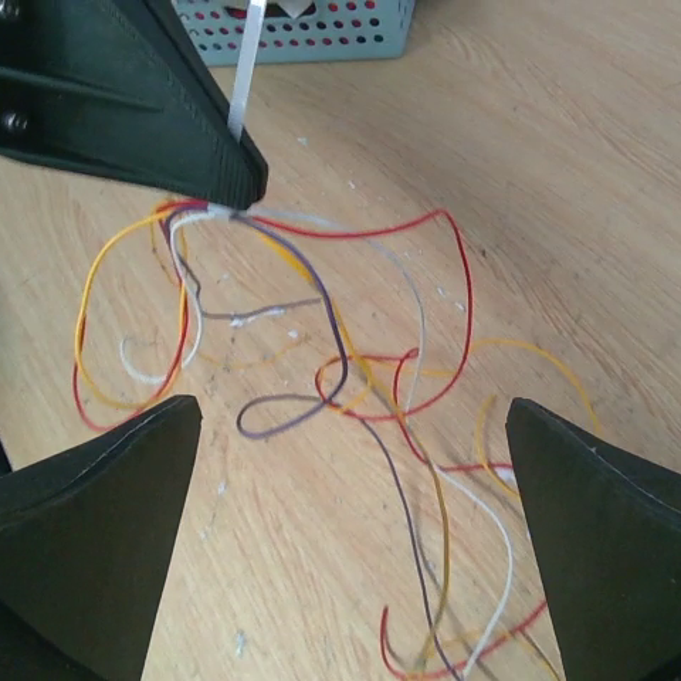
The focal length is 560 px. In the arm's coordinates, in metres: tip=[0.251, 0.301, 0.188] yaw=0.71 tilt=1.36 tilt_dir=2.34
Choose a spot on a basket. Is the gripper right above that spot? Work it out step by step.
Basket: at (358, 29)
Going straight down, the gripper lands at: (445, 523)
Offset right in the picture ≈ -0.037 m
Offset up in the picture ≈ 0.368 m
Picture right, in the arm's axes = (cos(yaw), sin(yaw)) = (cos(0.71), sin(0.71)) = (0.758, 0.652)
Picture up, in the arm's axes = (-sin(yaw), cos(yaw)) = (-0.652, 0.758)
Move = offset right × picture right + offset up × picture up = -0.037 × (0.758, 0.652) + 0.368 × (-0.652, 0.758) = (-0.268, 0.255) m
Target = tip + move = (0.251, 0.301) + (-0.268, 0.255) = (-0.017, 0.556) m
Distance to move = √((-0.268)² + 0.255²) = 0.370 m
Lined up (within 0.02 m)? 0.370 ≥ 0.02, so no
